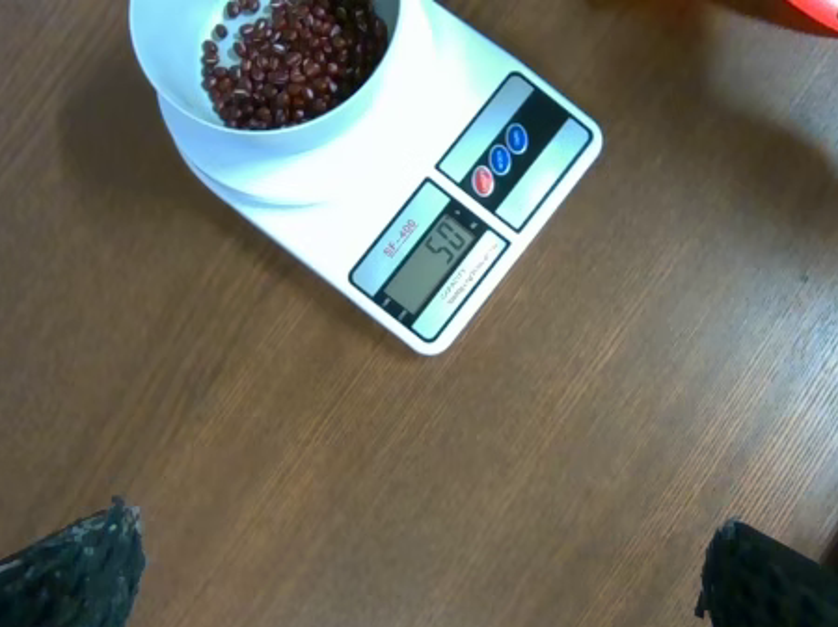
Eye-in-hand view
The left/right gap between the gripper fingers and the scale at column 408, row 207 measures 0.012 m to the left.
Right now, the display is 0.229 m from the gripper tips.
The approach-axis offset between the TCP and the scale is 0.239 m.
